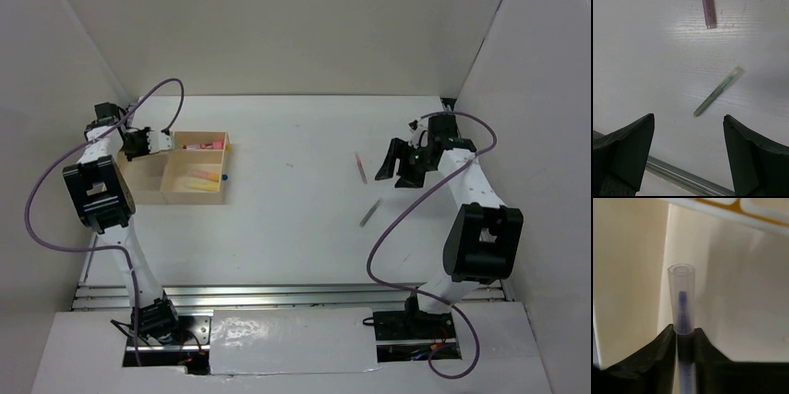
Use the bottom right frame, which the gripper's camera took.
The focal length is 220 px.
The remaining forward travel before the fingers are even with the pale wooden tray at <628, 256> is 0.027 m.
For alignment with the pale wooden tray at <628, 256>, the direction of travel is left.
